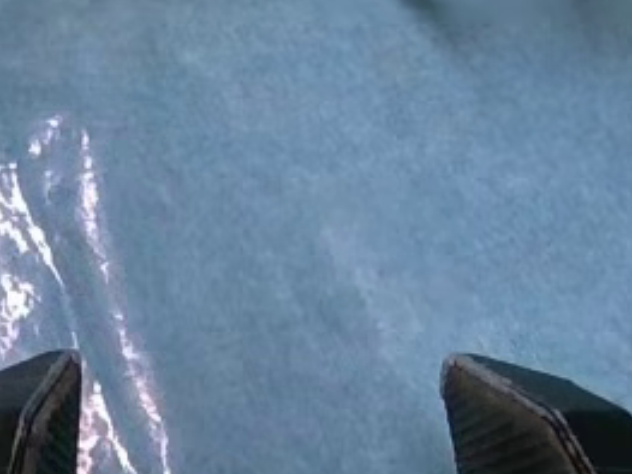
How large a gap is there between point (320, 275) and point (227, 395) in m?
0.02

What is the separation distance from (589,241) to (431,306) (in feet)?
0.09

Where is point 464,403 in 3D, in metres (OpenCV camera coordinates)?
(0.016, 0.018, 0.107)

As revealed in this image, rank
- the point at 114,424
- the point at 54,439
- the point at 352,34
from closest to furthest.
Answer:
the point at 54,439 → the point at 114,424 → the point at 352,34

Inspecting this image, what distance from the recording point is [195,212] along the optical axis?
5.53 inches

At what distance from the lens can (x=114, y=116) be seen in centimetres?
14.9

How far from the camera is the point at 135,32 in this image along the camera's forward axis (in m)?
0.16

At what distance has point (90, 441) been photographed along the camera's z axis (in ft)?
0.39

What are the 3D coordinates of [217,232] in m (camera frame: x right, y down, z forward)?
(-0.015, -0.001, 0.139)

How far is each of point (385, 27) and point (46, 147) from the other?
0.06m

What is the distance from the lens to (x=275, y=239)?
0.14m

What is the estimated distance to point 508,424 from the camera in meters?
0.09

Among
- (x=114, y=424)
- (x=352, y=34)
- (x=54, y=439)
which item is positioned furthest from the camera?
(x=352, y=34)

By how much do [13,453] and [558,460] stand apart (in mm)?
44

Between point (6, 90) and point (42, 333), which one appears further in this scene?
point (6, 90)

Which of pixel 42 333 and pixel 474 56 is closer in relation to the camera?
pixel 42 333

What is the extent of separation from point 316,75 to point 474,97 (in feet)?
0.08

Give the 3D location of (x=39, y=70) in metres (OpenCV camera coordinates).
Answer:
(-0.045, -0.027, 0.152)

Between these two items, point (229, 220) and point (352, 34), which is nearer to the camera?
point (229, 220)

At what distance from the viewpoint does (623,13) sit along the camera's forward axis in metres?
0.17

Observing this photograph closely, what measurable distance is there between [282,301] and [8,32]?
2.67 inches

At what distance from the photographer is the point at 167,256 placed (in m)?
0.14

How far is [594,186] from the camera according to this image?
15.2 centimetres
